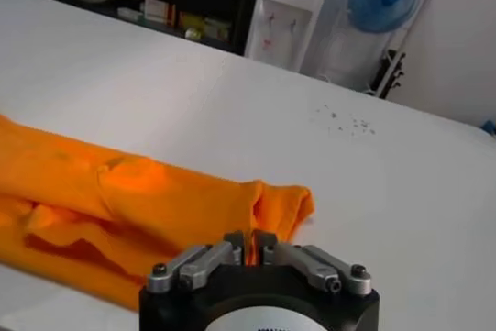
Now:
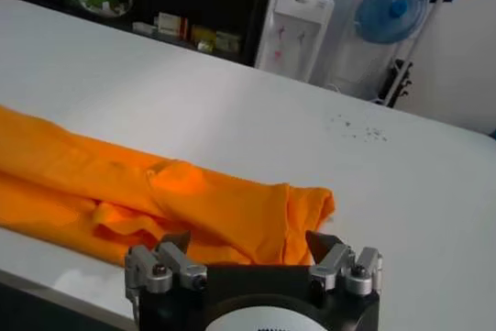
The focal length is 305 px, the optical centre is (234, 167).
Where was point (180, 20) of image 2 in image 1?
[167, 6]
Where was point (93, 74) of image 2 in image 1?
[56, 59]
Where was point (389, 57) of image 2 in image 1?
[381, 47]
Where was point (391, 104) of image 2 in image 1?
[383, 96]
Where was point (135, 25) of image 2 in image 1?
[120, 10]
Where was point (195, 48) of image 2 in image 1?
[182, 35]
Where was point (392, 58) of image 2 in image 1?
[385, 48]
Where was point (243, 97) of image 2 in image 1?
[222, 86]
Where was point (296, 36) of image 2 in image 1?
[287, 24]
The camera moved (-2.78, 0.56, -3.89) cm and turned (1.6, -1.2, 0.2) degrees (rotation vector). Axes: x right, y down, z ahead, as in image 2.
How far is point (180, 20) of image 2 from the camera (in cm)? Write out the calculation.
Same point in image 1: (167, 6)
Lens distortion: small
Without the rotation = (167, 6) rotated by (-1.6, 1.2, -0.2) degrees = (174, 18)
Disparity in x = 174 - 180 = -6 px, too small to triangulate
Estimated depth: about 181.5 cm
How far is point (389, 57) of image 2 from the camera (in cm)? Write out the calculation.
Same point in image 1: (381, 47)
Lens distortion: small
Without the rotation = (381, 47) rotated by (-1.6, 1.2, -0.2) degrees = (387, 55)
Disparity in x = 387 - 389 = -2 px, too small to triangulate
Estimated depth: about 174.3 cm
